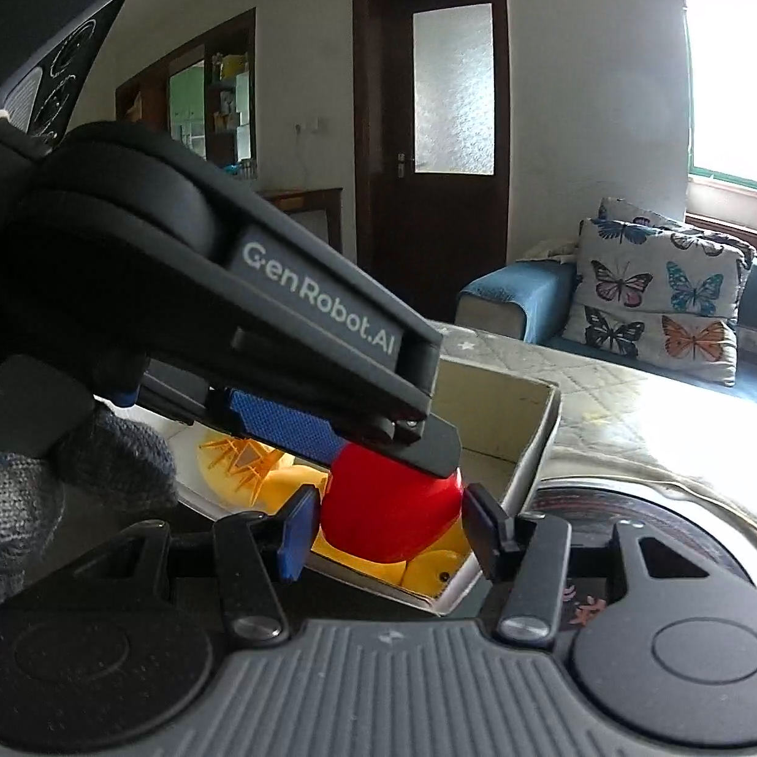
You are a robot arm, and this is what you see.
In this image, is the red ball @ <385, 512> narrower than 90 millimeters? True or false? True.
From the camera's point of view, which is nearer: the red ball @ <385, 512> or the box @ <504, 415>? Should be the red ball.
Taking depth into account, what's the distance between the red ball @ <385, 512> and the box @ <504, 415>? 20 centimeters
